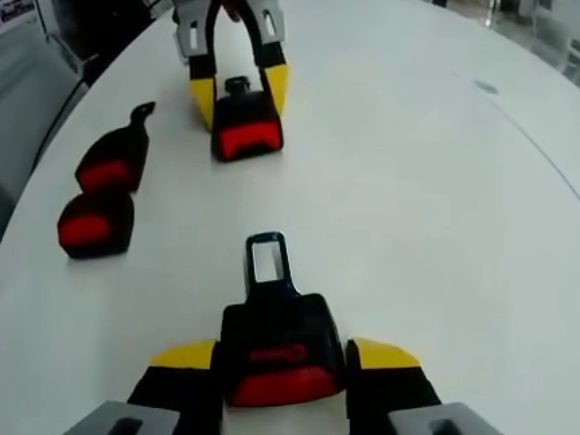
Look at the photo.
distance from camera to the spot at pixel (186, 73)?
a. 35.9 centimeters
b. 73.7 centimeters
a.

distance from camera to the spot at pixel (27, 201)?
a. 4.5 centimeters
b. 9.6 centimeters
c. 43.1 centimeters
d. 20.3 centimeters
d.

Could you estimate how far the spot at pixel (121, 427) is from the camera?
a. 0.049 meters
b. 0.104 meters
a.

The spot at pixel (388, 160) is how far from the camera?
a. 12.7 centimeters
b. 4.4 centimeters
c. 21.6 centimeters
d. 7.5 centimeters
c.

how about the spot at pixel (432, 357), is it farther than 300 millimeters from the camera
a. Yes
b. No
b.

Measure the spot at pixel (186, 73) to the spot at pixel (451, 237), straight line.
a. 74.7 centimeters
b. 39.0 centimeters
b.

